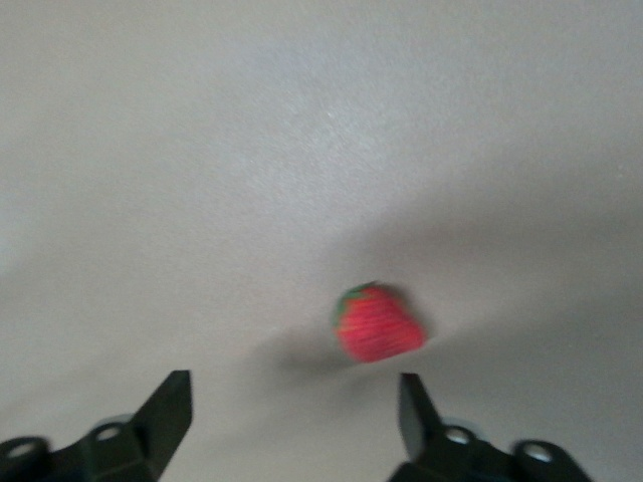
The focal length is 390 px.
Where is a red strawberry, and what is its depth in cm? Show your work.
Location: (376, 330)
Edges: (357, 287), (391, 355)
Span in the image = sqrt((391 - 357)^2 + (355 - 287)^2) = 76 px
Physical span: about 3.5 cm
Depth = focal length * physical span / span in the image = 390 * 3.5 / 76 = 18.0 cm
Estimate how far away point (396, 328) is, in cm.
17.6
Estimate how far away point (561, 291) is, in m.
0.165
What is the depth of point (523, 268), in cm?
16.7
